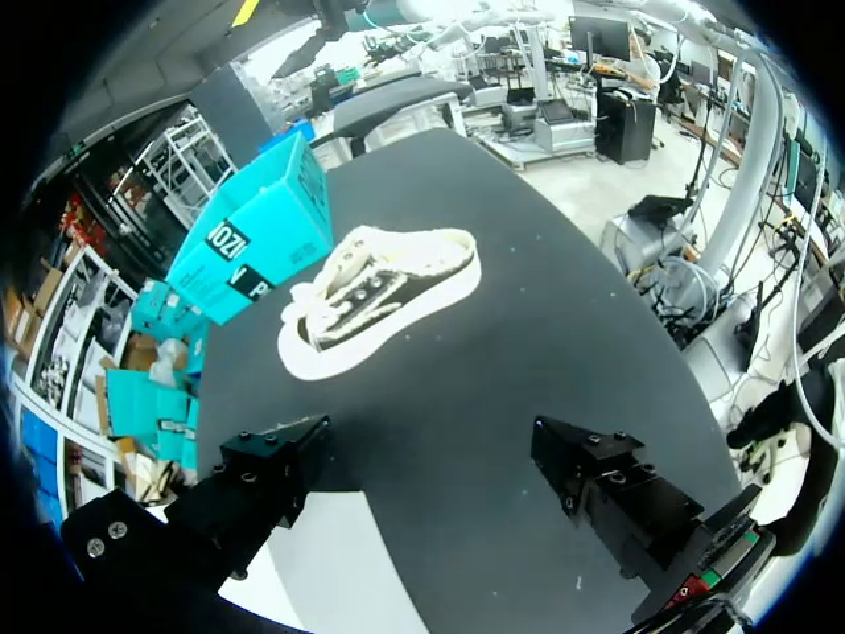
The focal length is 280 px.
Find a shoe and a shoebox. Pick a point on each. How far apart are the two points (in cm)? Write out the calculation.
Shoe: pixel (383, 280), depth ≈ 24.6 cm
Shoebox: pixel (262, 230), depth ≈ 34.6 cm
Gap in the image plane ≈ 23.6 cm
Depth gap = 34.6 − 24.6 = 10.0 cm
Straight-line distance = √(gap in the image plane² + depth gap²) = √(23.6² + 10.0²) = 25.6 cm
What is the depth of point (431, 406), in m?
0.265
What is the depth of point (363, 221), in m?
0.460
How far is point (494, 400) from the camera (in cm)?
25.1
